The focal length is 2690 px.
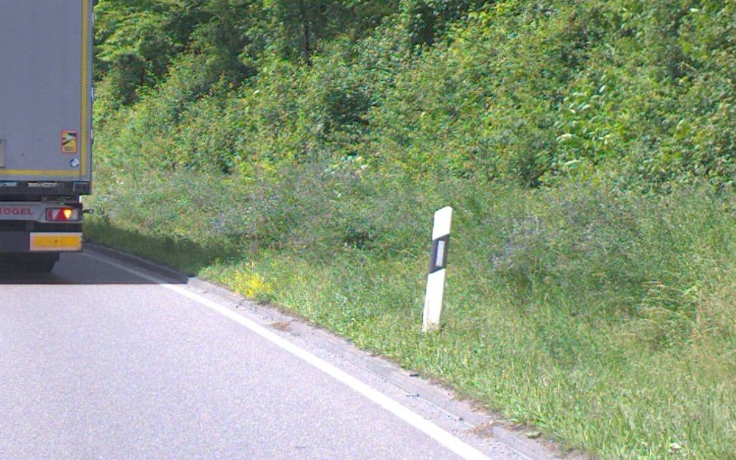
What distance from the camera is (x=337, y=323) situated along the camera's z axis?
71.0ft

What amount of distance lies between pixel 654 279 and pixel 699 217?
908 millimetres

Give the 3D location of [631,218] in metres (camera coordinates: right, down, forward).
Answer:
(2.17, -0.10, 22.28)

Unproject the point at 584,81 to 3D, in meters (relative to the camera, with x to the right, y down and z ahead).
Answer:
(2.41, -1.65, 30.07)

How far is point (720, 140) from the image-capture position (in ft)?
79.6

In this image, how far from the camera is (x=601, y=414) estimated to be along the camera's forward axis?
525 inches

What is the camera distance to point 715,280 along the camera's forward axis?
20409mm

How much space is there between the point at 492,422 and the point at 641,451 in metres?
2.61

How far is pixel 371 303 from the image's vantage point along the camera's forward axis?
21.1 meters

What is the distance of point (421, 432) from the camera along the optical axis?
1428cm

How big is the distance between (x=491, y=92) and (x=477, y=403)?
56.9 ft

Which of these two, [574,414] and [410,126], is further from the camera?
[410,126]

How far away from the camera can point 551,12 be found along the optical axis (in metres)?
32.1

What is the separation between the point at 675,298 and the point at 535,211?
202 inches

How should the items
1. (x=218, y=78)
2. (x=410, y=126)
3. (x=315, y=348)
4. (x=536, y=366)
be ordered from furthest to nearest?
(x=218, y=78), (x=410, y=126), (x=315, y=348), (x=536, y=366)

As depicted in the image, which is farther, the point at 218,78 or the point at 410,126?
the point at 218,78

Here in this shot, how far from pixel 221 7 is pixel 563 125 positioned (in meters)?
30.7

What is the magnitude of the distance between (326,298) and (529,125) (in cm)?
738

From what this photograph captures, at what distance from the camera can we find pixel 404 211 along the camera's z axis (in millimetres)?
28617

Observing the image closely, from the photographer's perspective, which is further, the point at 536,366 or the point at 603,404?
the point at 536,366

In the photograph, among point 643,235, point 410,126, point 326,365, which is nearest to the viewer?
point 326,365

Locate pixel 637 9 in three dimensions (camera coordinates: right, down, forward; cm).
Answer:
(290, -236, 2918)

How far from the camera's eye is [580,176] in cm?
2745
